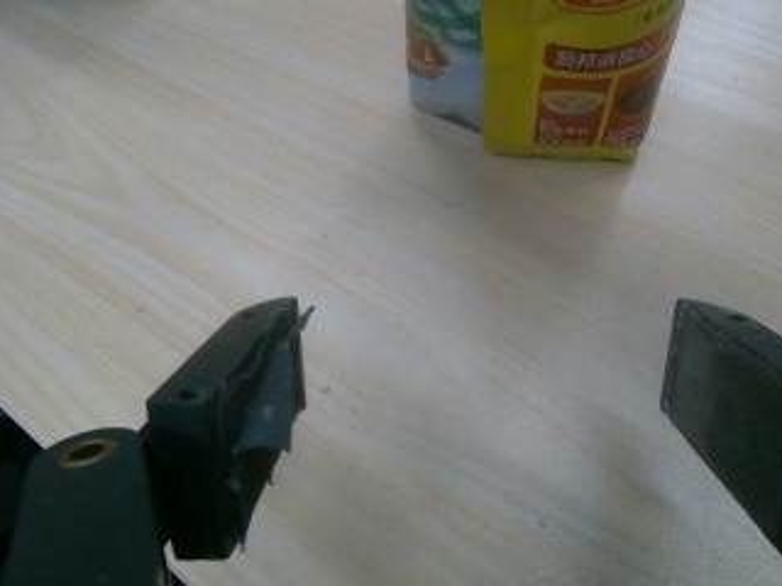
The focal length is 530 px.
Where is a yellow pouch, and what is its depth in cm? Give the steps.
Pixel: (551, 74)
Endpoints: (485, 79), (661, 79)
Apparent span = 661 − 485 = 176 px
Physical span ≈ 4.4 cm
Depth = focal length × physical span ÷ apparent span = 530 × 4.4 ÷ 176 = 13.2 cm
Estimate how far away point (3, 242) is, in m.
0.16
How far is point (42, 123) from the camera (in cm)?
19.1
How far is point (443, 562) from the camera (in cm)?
10.9
